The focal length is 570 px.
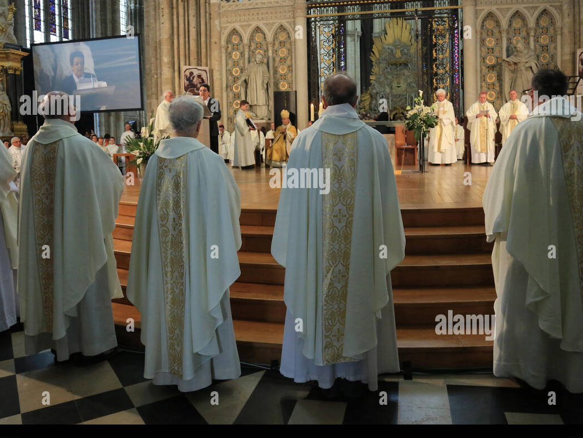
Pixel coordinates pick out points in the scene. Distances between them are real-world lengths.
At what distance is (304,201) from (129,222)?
3.45 meters

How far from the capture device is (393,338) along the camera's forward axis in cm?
355

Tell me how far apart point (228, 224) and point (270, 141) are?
1032cm

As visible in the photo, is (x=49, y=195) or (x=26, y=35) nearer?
(x=49, y=195)

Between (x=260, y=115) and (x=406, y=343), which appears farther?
(x=260, y=115)

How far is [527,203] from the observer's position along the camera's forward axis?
11.2 ft

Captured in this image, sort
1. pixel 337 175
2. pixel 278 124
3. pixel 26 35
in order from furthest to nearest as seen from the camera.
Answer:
pixel 26 35
pixel 278 124
pixel 337 175

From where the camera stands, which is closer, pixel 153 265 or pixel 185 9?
pixel 153 265

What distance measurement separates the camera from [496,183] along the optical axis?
11.6 ft

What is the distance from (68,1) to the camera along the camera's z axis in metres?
24.1

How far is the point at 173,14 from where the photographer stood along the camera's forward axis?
1399 centimetres

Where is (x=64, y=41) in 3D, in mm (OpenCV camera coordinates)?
(-6105, -4767, 15293)

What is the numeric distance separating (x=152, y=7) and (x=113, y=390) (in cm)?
1241

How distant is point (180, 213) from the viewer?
139 inches

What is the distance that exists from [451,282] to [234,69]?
35.7 feet

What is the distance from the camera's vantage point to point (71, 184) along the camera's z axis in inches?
158

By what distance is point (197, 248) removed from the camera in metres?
3.49

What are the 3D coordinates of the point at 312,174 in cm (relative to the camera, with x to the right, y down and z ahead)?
(13, -27, 342)

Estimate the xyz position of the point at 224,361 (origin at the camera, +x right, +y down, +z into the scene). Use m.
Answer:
(-0.43, 0.90, 3.64)

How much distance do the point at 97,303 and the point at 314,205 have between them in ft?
5.90

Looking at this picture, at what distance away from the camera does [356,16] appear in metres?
13.4

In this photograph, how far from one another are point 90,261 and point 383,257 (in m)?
2.04

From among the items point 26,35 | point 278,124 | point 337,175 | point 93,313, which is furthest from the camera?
point 26,35
